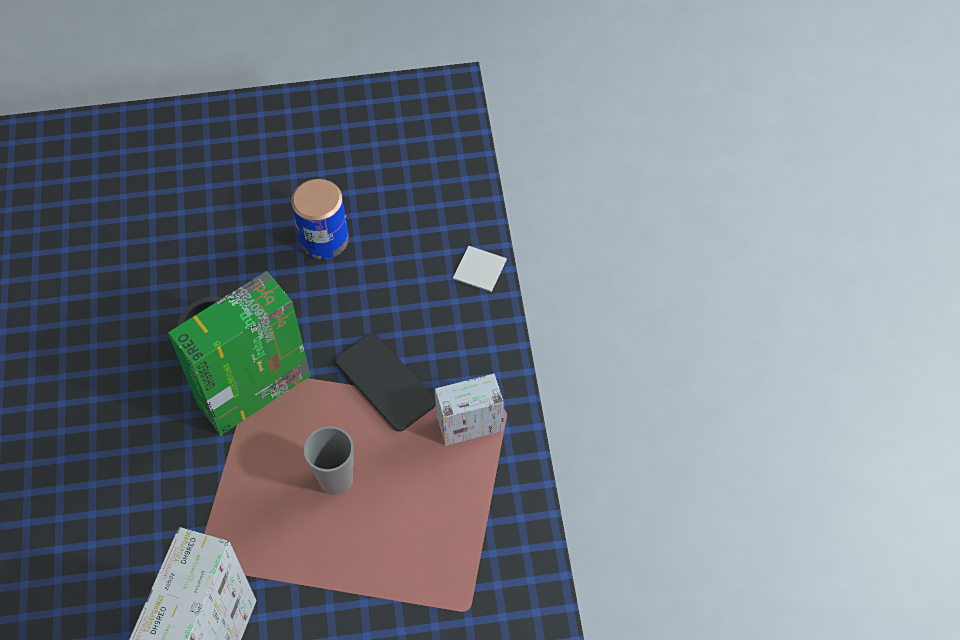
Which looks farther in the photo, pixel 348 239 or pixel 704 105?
pixel 704 105

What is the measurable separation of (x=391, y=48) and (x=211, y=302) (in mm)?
1288

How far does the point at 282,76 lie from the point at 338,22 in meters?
0.199

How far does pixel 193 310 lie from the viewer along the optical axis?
1960 mm

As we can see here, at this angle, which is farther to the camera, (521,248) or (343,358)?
(521,248)

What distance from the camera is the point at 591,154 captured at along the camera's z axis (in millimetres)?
2930

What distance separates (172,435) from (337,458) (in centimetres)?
24.2

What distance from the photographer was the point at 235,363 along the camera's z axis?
5.881ft

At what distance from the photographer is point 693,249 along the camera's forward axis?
9.190 feet

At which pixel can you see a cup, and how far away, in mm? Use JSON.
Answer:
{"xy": [331, 455], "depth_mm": 1852}

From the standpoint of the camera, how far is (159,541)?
5.985ft

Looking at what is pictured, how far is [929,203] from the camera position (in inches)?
112.36

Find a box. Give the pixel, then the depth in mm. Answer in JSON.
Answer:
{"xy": [242, 352], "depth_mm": 1784}

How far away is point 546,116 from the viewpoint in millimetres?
2985

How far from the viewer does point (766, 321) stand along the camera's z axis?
2.711 metres

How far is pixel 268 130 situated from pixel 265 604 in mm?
790

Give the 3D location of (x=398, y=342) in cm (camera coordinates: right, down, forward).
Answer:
(-11.9, 3.3, 197.8)

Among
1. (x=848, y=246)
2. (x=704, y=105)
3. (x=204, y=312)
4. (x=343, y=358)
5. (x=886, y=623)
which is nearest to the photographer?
(x=204, y=312)

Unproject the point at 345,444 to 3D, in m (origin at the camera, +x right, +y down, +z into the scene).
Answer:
(-0.180, 0.166, 1.816)
